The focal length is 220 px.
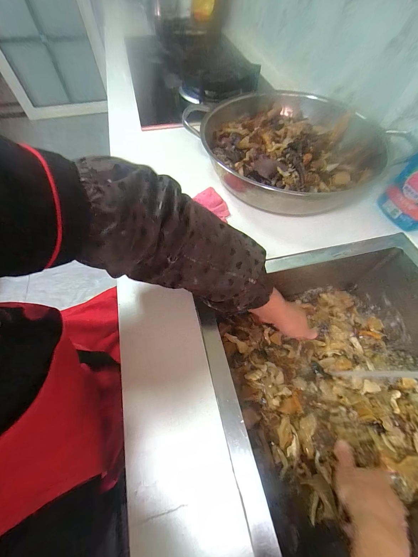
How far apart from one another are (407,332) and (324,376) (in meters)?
0.179

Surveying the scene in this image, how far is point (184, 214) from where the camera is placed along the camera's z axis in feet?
0.718

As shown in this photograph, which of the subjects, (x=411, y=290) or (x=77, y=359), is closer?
(x=77, y=359)

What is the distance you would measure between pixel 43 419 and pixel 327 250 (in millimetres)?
440

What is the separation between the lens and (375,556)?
0.640 ft

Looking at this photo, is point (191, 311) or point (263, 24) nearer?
point (191, 311)

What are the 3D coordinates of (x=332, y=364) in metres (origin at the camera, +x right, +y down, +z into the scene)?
(0.249, 0.173, 0.443)

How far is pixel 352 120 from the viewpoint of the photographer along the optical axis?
457mm

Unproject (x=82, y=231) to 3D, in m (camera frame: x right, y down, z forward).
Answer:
(-0.103, -0.038, 0.179)

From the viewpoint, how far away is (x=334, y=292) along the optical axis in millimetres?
490

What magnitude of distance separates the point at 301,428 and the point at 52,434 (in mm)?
360

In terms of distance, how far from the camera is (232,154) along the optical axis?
41.9 cm

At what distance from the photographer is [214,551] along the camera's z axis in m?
0.205

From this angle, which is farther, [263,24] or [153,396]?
[263,24]

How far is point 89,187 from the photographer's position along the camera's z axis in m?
0.175

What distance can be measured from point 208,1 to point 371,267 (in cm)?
130.2

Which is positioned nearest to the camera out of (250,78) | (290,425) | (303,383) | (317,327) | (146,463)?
(146,463)

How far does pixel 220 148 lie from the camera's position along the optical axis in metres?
0.423

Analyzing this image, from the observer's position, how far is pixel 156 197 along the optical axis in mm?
204

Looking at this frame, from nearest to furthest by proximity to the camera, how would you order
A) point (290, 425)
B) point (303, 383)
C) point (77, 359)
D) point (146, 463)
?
point (146, 463) → point (77, 359) → point (290, 425) → point (303, 383)

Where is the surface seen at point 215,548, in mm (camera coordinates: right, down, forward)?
(6, 253, 206)

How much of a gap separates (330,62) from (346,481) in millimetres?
937

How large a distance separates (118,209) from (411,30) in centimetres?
63.3
